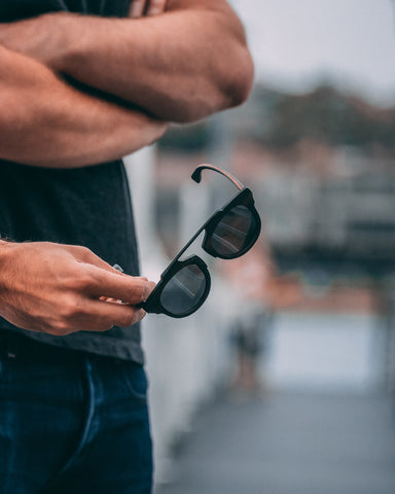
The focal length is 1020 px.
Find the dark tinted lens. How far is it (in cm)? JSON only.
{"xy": [234, 232], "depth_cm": 91.4}
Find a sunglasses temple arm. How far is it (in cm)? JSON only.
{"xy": [216, 169], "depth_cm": 92.1}
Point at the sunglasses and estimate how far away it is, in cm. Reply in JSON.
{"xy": [215, 243], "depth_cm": 91.2}
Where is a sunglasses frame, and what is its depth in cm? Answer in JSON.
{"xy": [206, 245], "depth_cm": 90.7}
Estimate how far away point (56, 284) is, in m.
0.829
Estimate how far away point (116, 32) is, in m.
1.047
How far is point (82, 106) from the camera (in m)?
1.037
